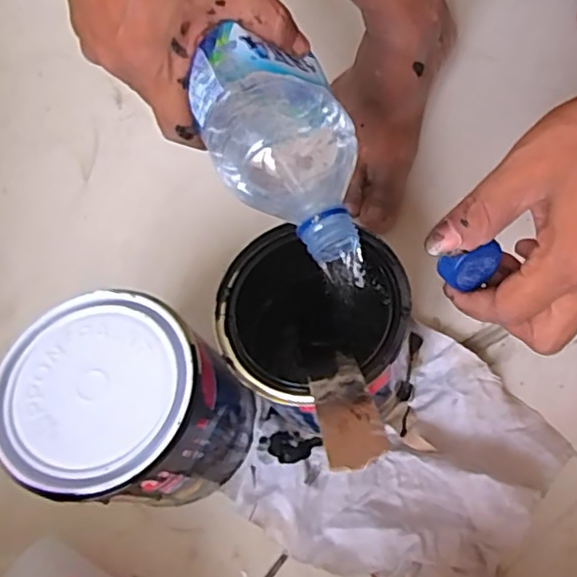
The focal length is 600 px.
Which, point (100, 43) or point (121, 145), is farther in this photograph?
point (121, 145)

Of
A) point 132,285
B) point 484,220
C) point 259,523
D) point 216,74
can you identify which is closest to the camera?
point 484,220

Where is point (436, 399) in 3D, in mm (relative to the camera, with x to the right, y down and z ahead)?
(108, 78, 423)

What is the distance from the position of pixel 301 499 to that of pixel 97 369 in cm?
16.0

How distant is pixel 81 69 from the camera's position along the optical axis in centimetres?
59.8

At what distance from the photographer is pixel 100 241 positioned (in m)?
0.532

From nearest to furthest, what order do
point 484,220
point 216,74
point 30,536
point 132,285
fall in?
1. point 484,220
2. point 216,74
3. point 30,536
4. point 132,285

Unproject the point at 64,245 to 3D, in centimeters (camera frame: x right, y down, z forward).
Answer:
(-17.7, -3.9, 53.6)

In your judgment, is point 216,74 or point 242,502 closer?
point 216,74

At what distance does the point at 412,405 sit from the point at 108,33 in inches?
11.89

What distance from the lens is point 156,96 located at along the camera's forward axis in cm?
33.5

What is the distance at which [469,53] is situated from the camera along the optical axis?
537 mm

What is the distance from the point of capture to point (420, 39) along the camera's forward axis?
0.450 m

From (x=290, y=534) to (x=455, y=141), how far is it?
343mm

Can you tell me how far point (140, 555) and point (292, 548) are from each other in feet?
0.342

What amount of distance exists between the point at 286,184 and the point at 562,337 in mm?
173

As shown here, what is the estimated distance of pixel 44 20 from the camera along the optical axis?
63.4 cm

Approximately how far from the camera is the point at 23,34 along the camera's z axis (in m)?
0.632

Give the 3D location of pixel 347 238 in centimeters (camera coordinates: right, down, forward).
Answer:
(3.5, -2.9, 33.2)

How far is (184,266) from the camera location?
510mm

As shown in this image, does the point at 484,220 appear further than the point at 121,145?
No

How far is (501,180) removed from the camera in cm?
25.0

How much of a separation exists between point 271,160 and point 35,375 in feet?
0.558
